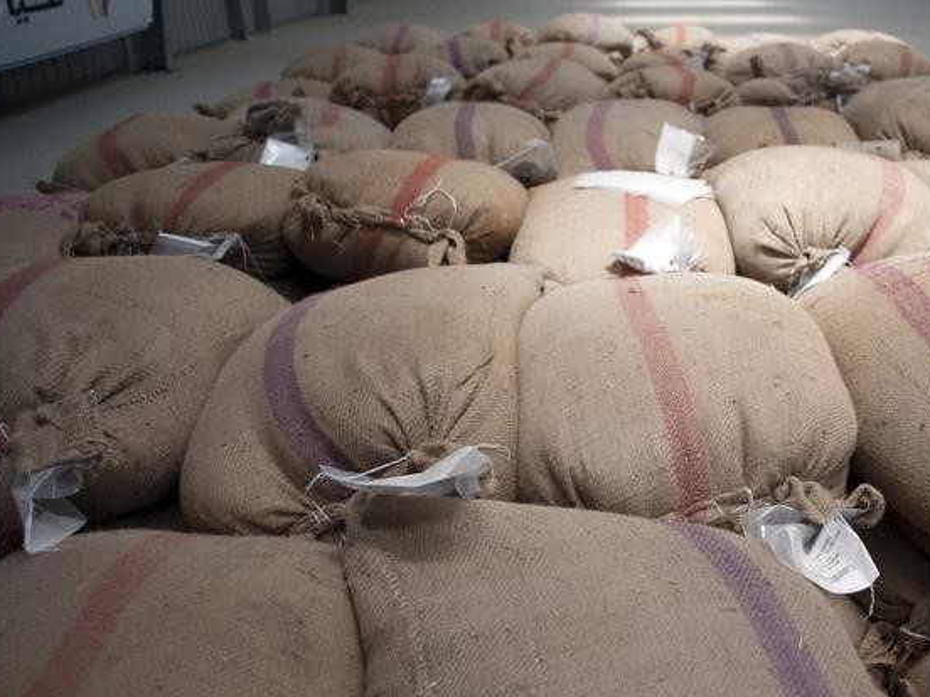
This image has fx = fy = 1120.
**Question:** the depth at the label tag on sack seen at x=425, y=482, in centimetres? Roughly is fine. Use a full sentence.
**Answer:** The estimated depth of the label tag on sack seen at x=425, y=482 from the camera is 146 cm.

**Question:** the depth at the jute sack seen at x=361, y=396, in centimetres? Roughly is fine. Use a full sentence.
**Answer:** The estimated depth of the jute sack seen at x=361, y=396 from the camera is 171 cm.

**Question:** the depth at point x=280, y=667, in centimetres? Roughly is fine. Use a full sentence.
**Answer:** The estimated depth of point x=280, y=667 from the camera is 136 cm.

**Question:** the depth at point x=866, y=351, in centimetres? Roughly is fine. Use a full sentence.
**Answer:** The estimated depth of point x=866, y=351 from the camera is 193 cm.

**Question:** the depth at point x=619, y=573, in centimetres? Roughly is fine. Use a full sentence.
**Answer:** The estimated depth of point x=619, y=573 from the camera is 143 cm.

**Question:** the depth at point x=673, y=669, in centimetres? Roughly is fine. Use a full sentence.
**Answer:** The estimated depth of point x=673, y=669 from the camera is 130 cm.

